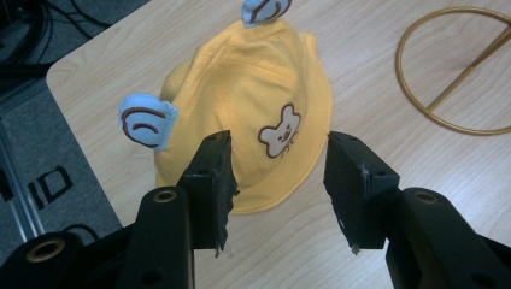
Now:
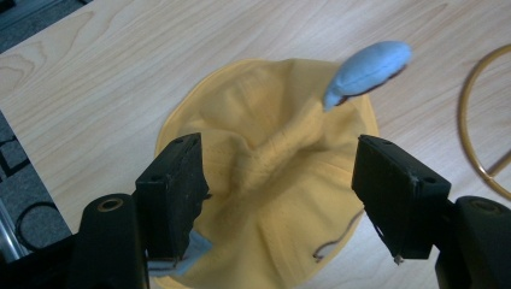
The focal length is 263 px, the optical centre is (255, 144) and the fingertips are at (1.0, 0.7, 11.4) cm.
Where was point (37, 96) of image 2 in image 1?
[79, 86]
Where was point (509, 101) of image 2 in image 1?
[438, 54]
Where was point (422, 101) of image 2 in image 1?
[365, 61]
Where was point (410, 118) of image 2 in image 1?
[356, 74]
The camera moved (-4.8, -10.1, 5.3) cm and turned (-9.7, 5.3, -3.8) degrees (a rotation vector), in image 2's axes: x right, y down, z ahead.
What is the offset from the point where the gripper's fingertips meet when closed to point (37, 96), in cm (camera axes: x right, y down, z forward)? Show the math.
Same point in image 1: (79, 86)
Lens distortion: small
Corrected for the turn = (79, 86) rotated by (9.7, -5.3, 3.8) degrees = (35, 16)
Parallax in y = 16 − 96 = -80 px
Pixels from centre = 16 − 144 = -128 px
Depth = (focal length × move down − pixels from centre × move ahead) / parallax = (263 × (-10.1) − (-128) × 5.3) / (-80) = (-2656.3 − (-678.4)) / (-80) = -1977.9 / (-80) = 24.7 cm
Right of the camera ≈ -20.7 cm
Down from the camera ≈ -4.6 cm
From the fingertips = (right, down, depth) − fingertips = (-20.7, -4.6, 24.7) − (1.0, 0.7, 11.4) = (-21.7, -5.3, 13.3) cm
Between the fingers? no
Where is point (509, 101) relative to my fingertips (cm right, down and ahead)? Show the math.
Same point in image 1: (438, 54)
Lens distortion: small
Corrected for the turn = (438, 54) rotated by (9.7, -5.3, 3.8) degrees = (422, 20)
Parallax in x = 422 − 509 = -87 px
Pixels from centre = 422 − 255 = 167 px
Depth = (focal length × move right − pixels from centre × move ahead) / parallax = (263 × (-4.8) − 167 × 5.3) / (-87) = (-1262.4 − 885.1) / (-87) = -2147.5 / (-87) = 24.7 cm
Right of the camera ≈ 24.1 cm
Down from the camera ≈ -4.1 cm
From the fingertips = (right, down, depth) − fingertips = (24.1, -4.1, 24.7) − (1.0, 0.7, 11.4) = (23.1, -4.8, 13.3) cm
Between the fingers? no
